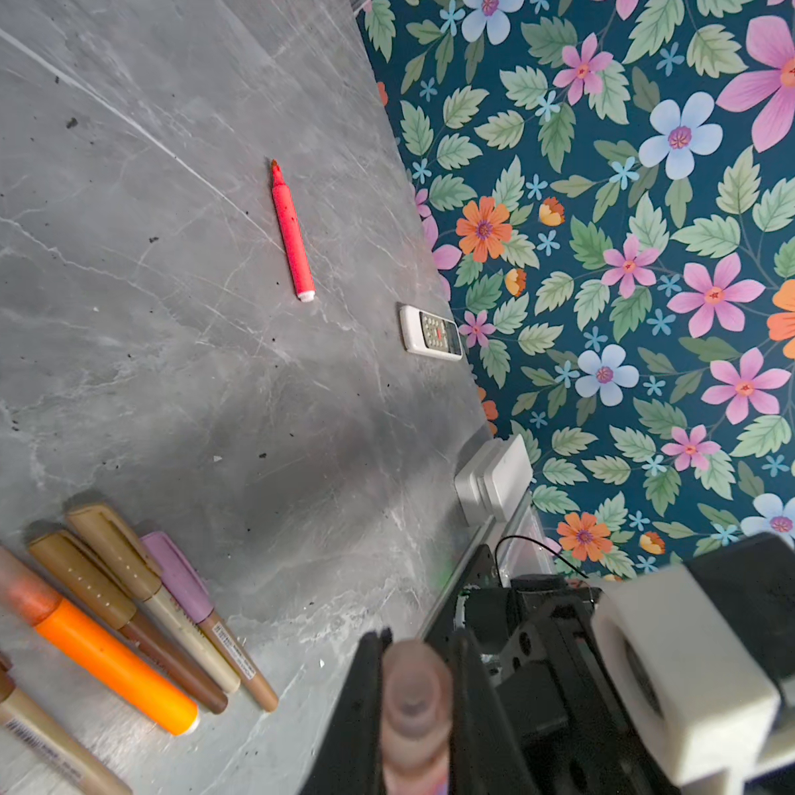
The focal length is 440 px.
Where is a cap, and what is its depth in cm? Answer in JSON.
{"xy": [183, 583], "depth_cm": 25.5}
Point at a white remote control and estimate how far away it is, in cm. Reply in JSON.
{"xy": [430, 335], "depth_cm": 57.4}
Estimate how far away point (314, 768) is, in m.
0.062
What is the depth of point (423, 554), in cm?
47.7
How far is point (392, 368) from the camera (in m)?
0.510
